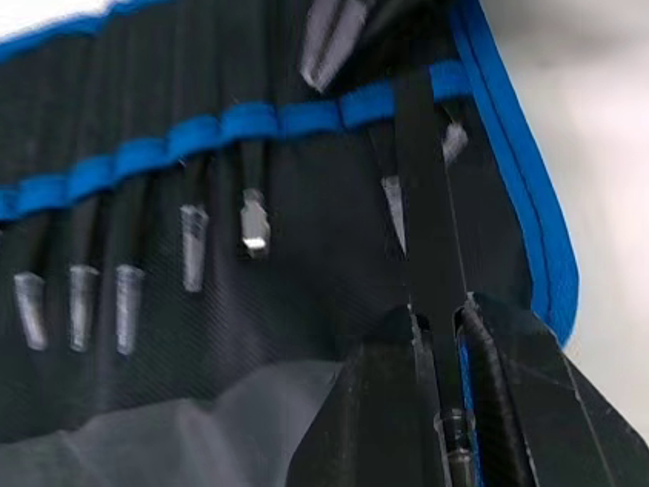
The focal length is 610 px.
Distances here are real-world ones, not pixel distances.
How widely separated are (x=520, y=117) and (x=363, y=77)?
46 mm

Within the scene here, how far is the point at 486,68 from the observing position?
0.17 m

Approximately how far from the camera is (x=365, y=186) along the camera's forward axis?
6.23 inches

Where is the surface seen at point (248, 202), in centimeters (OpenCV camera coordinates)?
(-1.9, -1.1, 16.1)

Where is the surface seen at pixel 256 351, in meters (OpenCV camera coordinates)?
(-0.016, 0.025, 0.143)

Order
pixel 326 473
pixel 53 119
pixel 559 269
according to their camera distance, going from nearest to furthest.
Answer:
1. pixel 326 473
2. pixel 559 269
3. pixel 53 119

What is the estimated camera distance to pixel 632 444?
6.1 centimetres

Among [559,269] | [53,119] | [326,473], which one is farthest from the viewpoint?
[53,119]

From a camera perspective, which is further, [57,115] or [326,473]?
[57,115]

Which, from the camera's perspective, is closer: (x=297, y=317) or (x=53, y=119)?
(x=297, y=317)

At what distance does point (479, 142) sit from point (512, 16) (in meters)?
0.05

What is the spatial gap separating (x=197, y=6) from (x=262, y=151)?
0.07 metres

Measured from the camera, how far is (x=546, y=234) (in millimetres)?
142

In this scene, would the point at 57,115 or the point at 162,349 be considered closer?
the point at 162,349

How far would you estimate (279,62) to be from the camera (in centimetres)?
18.6

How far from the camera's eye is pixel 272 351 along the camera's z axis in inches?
5.60

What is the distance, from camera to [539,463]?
60 millimetres

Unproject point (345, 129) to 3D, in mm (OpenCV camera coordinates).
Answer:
(6, -31, 169)

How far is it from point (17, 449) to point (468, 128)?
0.459 feet

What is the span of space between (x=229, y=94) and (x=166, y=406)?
0.292 ft

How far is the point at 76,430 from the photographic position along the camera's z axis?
0.15 m

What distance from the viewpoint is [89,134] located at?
0.19 meters

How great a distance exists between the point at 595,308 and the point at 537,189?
3.3 cm
